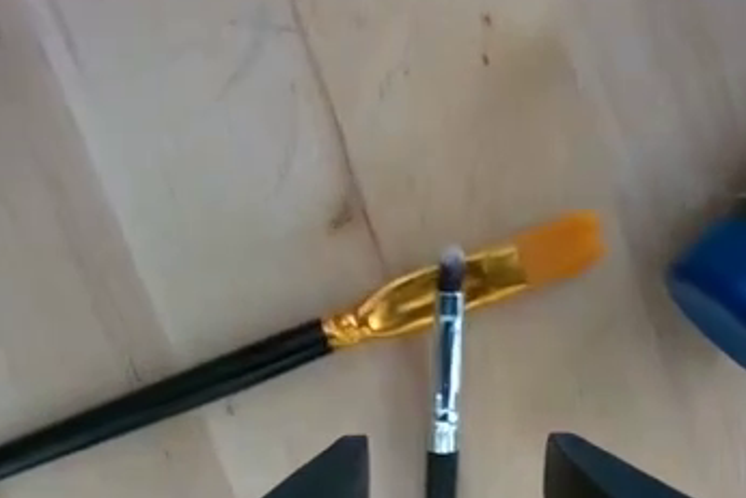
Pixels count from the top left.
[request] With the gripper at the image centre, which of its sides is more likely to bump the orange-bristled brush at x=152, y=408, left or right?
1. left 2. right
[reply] 1
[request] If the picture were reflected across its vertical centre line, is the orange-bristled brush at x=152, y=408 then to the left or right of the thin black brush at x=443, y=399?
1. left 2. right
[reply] 2
